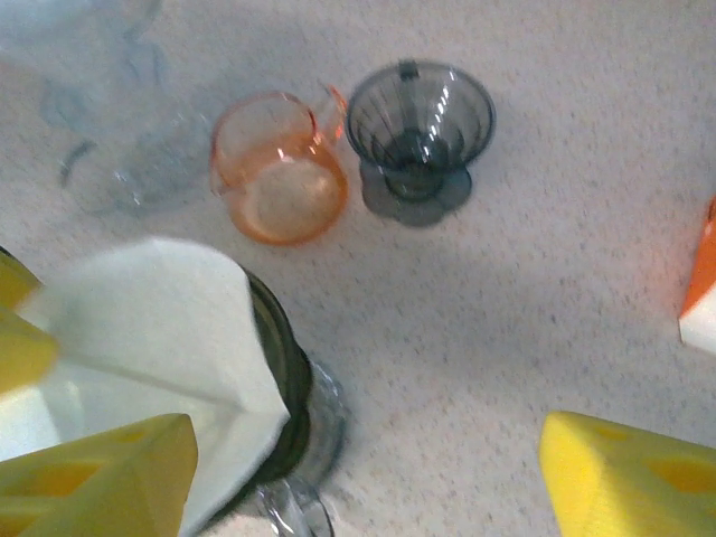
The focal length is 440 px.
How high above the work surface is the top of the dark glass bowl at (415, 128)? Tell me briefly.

It reaches 8.1 cm.

